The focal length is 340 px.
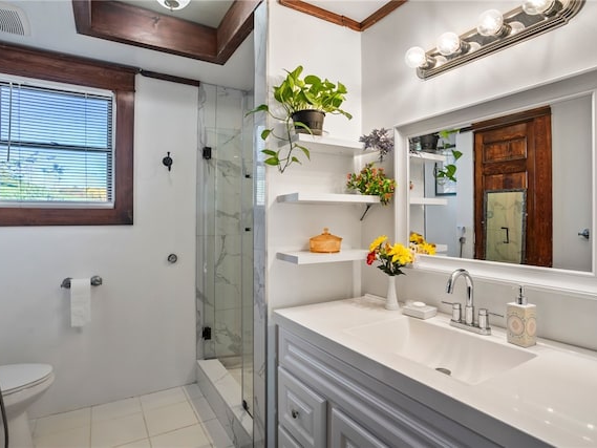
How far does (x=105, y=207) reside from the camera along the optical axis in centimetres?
233

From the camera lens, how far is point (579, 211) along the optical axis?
43.9 inches

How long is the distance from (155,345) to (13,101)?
6.04 feet

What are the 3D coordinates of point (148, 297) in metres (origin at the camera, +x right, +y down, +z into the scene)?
(-1.08, 0.53, 2.45)

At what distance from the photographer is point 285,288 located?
1.67 metres

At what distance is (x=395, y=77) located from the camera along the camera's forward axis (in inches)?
67.5

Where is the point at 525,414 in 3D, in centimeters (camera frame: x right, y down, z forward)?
(48, 40, 73)

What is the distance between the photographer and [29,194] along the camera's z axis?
212cm

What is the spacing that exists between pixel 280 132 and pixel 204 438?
1.77 metres

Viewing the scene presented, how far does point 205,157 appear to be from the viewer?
2.62 meters

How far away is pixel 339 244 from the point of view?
169 centimetres

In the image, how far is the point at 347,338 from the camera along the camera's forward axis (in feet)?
3.93

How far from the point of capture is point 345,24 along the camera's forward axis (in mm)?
1858

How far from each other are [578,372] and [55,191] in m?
2.72

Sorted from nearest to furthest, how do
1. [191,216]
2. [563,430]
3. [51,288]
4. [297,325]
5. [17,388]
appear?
1. [563,430]
2. [297,325]
3. [17,388]
4. [51,288]
5. [191,216]

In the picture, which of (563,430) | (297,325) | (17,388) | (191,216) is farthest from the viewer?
(191,216)

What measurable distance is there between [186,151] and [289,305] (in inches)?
59.8

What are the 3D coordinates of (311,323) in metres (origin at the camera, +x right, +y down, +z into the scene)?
(0.05, 0.40, 1.38)

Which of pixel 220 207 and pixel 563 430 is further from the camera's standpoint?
pixel 220 207

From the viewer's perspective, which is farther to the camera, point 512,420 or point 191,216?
point 191,216

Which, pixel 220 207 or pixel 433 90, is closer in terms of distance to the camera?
pixel 433 90

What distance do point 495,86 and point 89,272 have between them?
8.18 ft

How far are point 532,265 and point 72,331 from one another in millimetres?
2576
